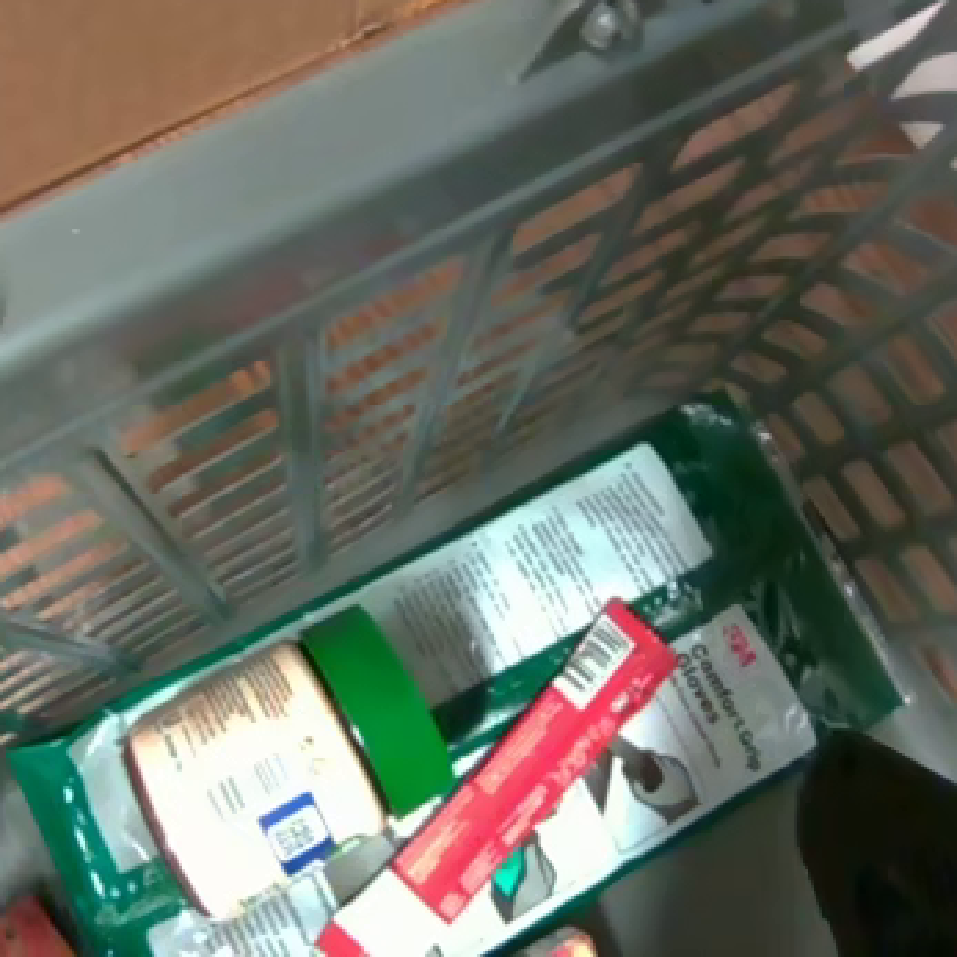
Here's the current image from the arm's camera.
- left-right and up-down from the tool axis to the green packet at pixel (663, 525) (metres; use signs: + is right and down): (0.114, 0.100)
